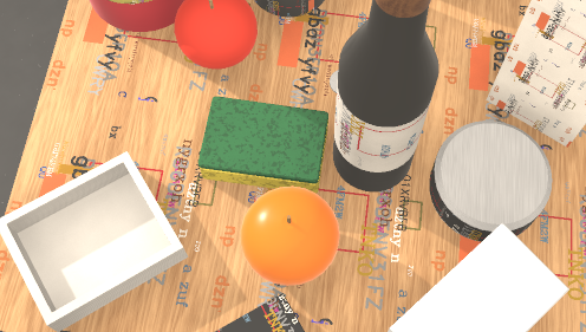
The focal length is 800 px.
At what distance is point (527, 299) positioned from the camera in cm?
47.5

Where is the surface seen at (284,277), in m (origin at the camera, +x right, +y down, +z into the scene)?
(-0.005, 0.072, 0.524)

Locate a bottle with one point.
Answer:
(386, 76)

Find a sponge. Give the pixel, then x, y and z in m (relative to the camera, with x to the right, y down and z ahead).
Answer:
(264,144), at (-0.020, -0.015, 0.574)

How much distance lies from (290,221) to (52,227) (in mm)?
179

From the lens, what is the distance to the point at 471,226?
54.6 cm

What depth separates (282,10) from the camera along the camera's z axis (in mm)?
630

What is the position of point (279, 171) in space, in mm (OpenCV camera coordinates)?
(-9, 4, 566)

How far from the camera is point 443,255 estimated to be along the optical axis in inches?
22.43

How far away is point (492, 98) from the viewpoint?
0.607 m

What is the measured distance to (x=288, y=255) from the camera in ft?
1.689

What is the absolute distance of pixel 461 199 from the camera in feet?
1.800

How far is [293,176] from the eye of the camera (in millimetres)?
564
